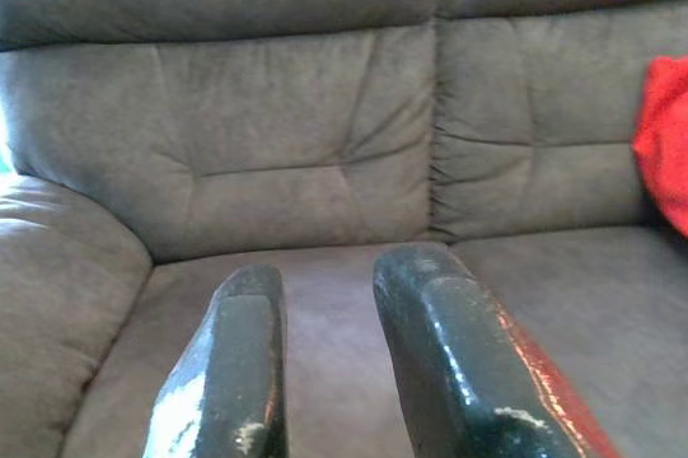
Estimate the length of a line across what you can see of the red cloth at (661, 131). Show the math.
True size ≈ 22.3 cm
Opposite edges: (661, 57), (661, 211)
Size in the image = 211 - 57 = 154 px
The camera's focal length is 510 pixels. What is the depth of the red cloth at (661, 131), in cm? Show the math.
Depth = focal length · true size / size in the image = 510 · 22.3 / 154 = 73.9 cm
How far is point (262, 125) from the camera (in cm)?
75.5
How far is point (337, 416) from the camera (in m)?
0.46
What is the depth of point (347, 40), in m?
0.75
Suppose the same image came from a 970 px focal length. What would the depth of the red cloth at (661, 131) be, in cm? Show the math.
Depth = focal length · true size / size in the image = 970 · 22.3 / 154 = 140.5 cm
